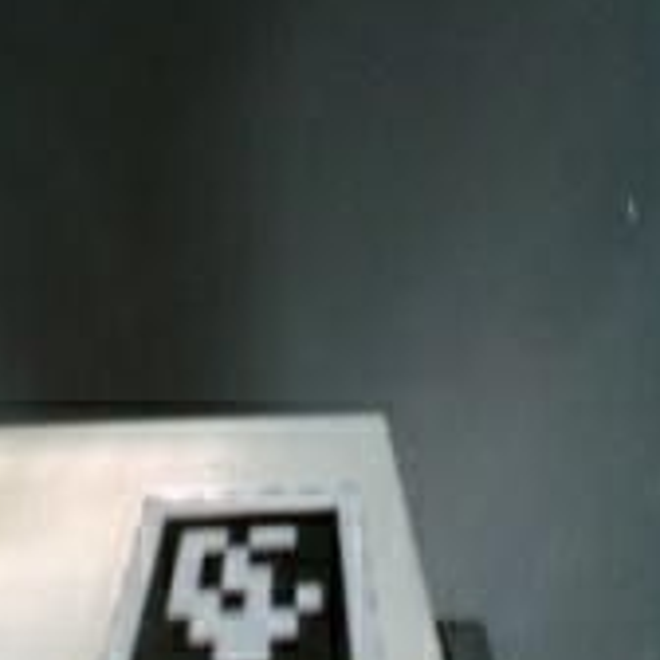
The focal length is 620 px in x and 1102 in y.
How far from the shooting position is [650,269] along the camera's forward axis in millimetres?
158

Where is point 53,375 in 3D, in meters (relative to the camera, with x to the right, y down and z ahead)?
(-0.063, 0.006, 0.139)

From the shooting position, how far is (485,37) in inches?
5.54

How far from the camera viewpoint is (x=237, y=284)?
14.2cm

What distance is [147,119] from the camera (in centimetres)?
13.2

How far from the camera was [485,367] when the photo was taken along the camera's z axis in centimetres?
15.6

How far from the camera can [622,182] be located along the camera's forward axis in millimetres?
153

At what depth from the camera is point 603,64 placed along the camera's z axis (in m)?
0.146

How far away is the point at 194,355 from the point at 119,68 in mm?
39

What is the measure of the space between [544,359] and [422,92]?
51 millimetres

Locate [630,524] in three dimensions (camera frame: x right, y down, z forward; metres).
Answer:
(0.081, 0.030, 0.172)

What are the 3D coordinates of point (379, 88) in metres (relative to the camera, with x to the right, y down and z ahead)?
(0.011, -0.030, 0.139)

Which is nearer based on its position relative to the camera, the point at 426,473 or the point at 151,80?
the point at 151,80

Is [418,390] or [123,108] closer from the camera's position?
[123,108]

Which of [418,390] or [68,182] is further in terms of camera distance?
[418,390]

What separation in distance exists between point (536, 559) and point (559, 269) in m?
0.046

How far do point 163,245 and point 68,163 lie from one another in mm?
22

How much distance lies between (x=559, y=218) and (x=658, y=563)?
2.63 inches

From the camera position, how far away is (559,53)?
14.4 centimetres

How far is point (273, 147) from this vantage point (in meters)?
0.137

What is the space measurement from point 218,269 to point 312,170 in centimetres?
2.5
